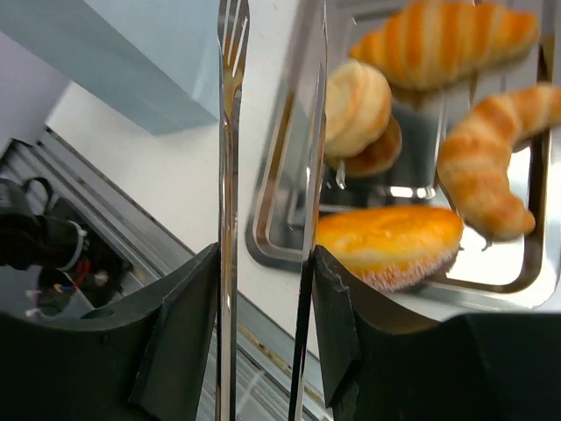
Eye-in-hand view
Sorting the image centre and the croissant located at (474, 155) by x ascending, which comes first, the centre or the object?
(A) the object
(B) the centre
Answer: (B) the centre
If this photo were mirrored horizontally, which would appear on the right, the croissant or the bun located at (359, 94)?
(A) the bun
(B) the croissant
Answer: (A) the bun
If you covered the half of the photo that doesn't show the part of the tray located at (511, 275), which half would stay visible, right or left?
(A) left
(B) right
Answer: (B) right
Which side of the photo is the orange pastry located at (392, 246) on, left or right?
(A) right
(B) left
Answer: (A) right
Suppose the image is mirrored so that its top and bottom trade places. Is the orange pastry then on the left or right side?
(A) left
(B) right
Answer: (B) right
